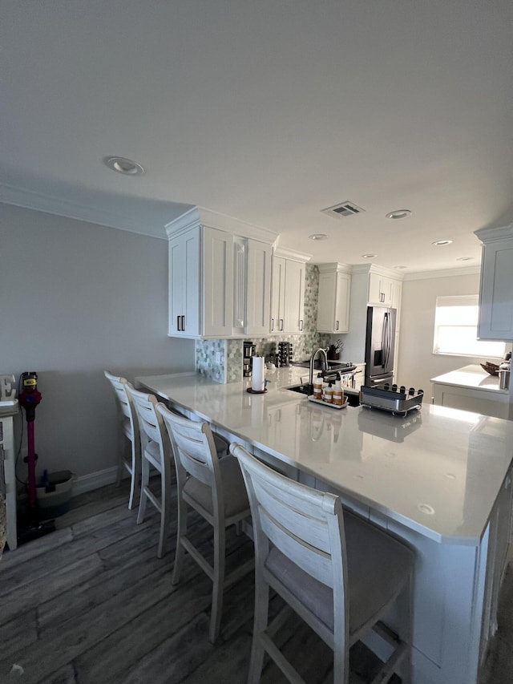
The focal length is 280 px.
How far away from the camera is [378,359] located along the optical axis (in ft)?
14.7

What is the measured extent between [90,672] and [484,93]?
282cm

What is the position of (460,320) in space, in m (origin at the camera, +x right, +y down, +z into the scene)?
(3.28, -0.35, 4.49)

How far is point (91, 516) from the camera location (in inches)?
84.6

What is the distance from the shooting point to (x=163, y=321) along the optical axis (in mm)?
2857

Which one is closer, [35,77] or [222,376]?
[35,77]

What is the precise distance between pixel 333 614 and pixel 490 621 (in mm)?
1023

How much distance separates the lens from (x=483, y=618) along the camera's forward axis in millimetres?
1028

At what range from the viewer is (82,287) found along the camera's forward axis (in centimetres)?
236

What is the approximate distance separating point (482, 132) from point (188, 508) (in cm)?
299

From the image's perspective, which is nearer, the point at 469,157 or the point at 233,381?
the point at 469,157

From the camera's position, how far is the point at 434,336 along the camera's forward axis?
469cm

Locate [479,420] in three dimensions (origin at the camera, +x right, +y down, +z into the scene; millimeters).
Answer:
(1351, 475, 1687)

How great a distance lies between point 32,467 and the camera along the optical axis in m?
2.02

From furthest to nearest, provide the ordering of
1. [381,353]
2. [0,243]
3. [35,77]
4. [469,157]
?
[381,353]
[0,243]
[469,157]
[35,77]

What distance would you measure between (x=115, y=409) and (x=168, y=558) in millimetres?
1355

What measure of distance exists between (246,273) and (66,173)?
1.45m

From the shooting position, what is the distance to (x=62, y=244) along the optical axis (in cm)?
225

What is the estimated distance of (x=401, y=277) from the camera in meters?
4.90

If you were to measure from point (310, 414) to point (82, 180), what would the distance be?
2.11 m

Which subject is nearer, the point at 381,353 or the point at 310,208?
the point at 310,208

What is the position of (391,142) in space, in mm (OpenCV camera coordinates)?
(649, -959, 1339)

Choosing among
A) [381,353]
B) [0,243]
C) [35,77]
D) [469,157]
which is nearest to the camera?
[35,77]
